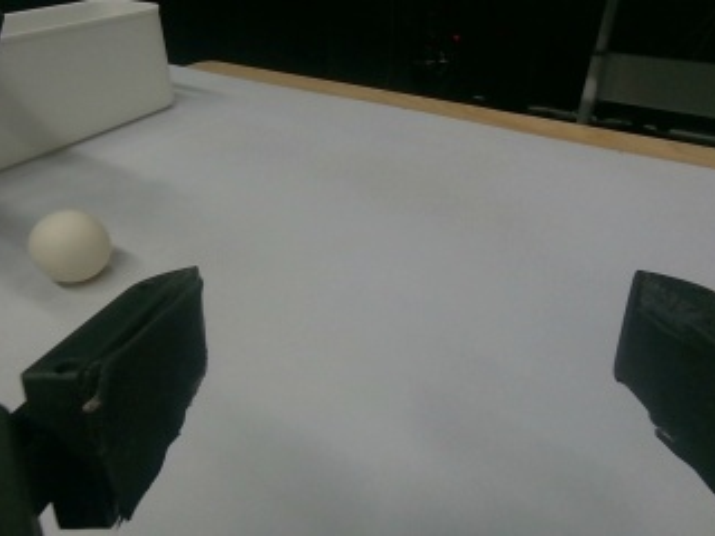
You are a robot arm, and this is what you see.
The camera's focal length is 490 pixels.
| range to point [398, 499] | 7 in |
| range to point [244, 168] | 15 in |
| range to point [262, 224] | 13 in |
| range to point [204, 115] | 19 in |
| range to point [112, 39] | 17 in |
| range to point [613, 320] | 9 in |
